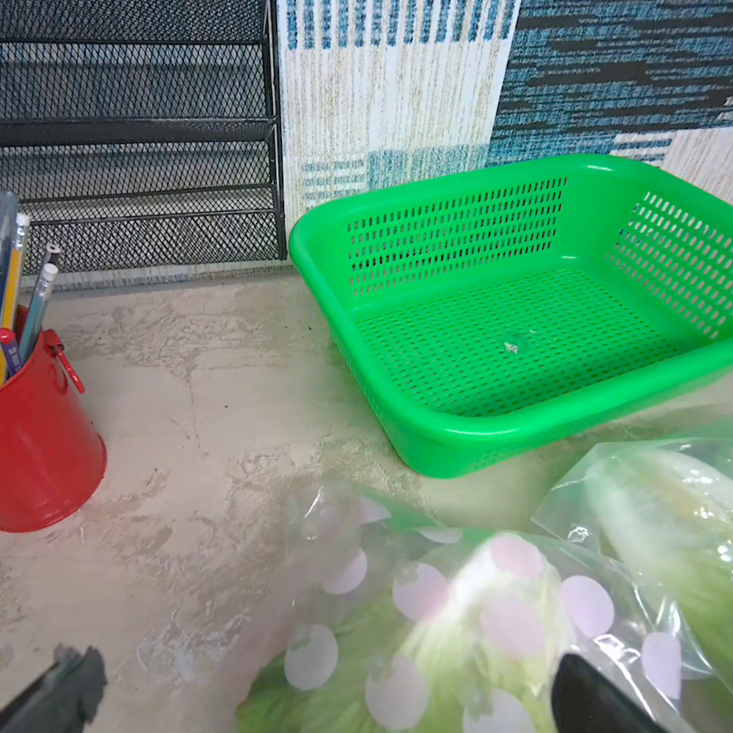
Question: the 3d offset from hand to the chinese cabbages in hand frame
Use a full sentence.
Answer: To land the fingertips on the chinese cabbages, translate the gripper 2.9 cm right, 8.9 cm down and 4.5 cm forward.

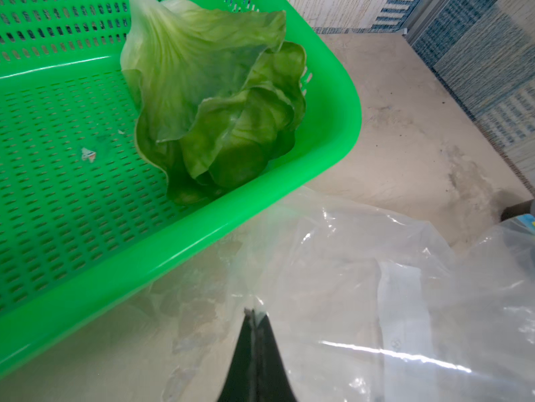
Question: the 3d offset from hand to the green perforated plastic basket at (190, 243) in hand frame
Use a full sentence.
Answer: To land the fingertips on the green perforated plastic basket at (190, 243), translate the gripper 2.9 cm left, 2.7 cm up and 1.5 cm forward.

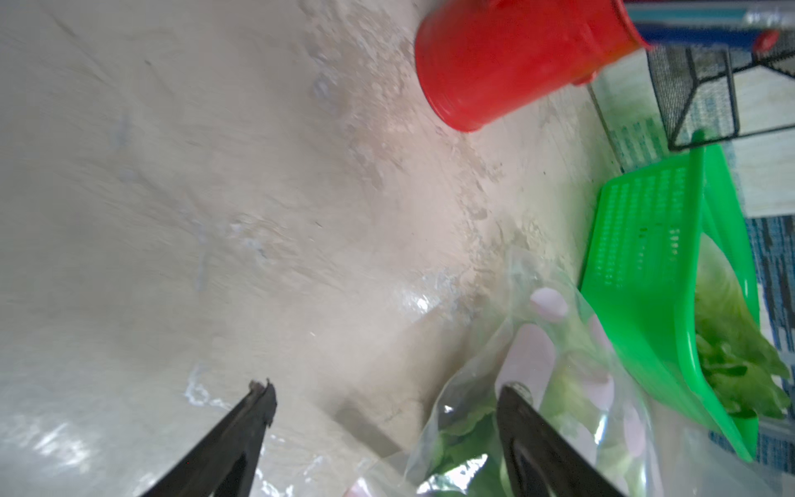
Question: the 3d offset from hand to the red cup at (508, 65) in hand frame
Use a full sentence.
Answer: To land the fingertips on the red cup at (508, 65), translate the gripper 7.3 cm right, 10.1 cm up and 12.8 cm forward.

